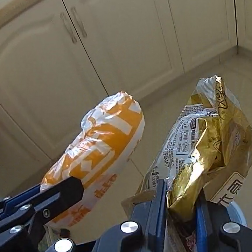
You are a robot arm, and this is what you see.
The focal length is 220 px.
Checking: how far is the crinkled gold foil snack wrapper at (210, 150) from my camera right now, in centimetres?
10.9cm

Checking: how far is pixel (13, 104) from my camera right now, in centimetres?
86.1cm

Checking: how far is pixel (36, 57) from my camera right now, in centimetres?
79.8cm

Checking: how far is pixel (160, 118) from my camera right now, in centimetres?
111.8cm

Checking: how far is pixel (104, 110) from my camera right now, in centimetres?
17.9cm

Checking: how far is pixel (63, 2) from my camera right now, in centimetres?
71.2cm

